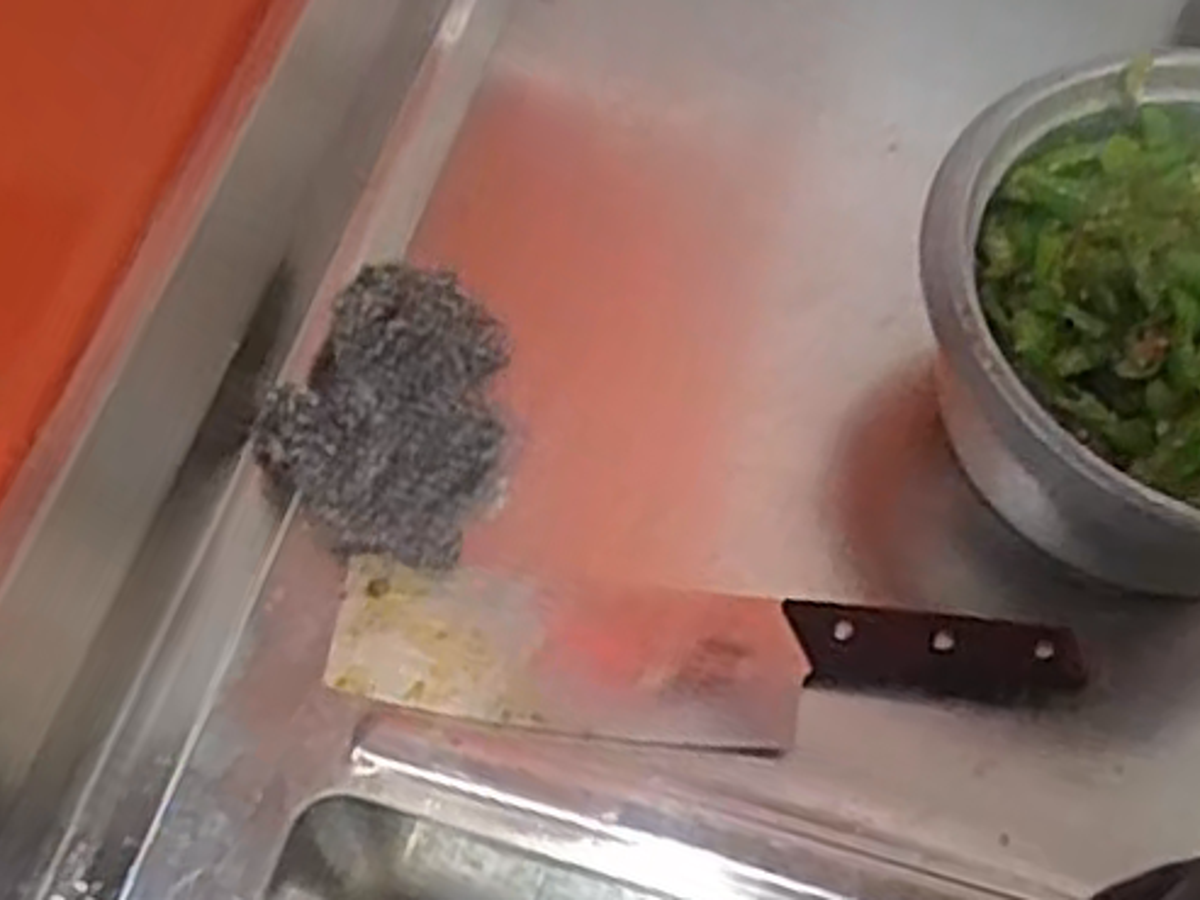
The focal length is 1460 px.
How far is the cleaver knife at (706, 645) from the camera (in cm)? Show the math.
Edge pixels: (332, 625), (1065, 693)
Physical span across the view ≈ 30.8 cm
Span in pixels = √((1065 − 332)² + (693 − 625)²) = 736 px
Depth = focal length × physical span / span in pixels = 1460 × 30.8 / 736 = 61.1 cm
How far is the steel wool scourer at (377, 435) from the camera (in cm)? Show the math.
Edge pixels: (394, 261), (394, 560)
Physical span across the view ≈ 13.3 cm
Span in pixels = 560 − 261 = 299 px
Depth = focal length × physical span / span in pixels = 1460 × 13.3 / 299 = 64.9 cm
